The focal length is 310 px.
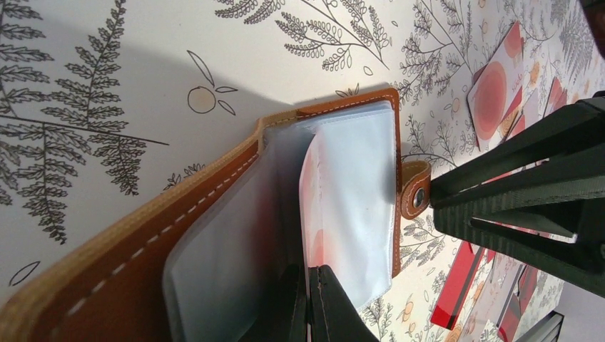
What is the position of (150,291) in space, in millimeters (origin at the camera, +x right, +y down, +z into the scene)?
(-40, 32, 81)

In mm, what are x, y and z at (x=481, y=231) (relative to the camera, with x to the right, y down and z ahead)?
(81, 28, 140)

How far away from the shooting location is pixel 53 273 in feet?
0.24

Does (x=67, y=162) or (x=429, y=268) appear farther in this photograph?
(x=429, y=268)

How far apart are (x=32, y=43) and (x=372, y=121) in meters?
0.11

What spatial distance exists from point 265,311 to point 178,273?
0.093ft

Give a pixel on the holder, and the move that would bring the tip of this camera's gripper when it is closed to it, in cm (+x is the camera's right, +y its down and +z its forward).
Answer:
(143,236), offset (-4.4, -1.7, -1.4)

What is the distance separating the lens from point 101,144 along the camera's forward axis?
0.08 metres

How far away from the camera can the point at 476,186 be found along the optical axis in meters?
0.15

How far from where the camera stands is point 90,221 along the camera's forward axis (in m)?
0.08

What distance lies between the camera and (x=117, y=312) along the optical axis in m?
0.07

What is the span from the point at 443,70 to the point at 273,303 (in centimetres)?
16.0

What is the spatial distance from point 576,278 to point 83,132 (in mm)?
186

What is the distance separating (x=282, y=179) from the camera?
4.19 inches

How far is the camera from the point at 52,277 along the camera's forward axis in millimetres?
72

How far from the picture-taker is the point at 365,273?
145 mm

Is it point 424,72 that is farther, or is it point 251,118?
point 424,72

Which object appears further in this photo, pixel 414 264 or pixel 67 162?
pixel 414 264
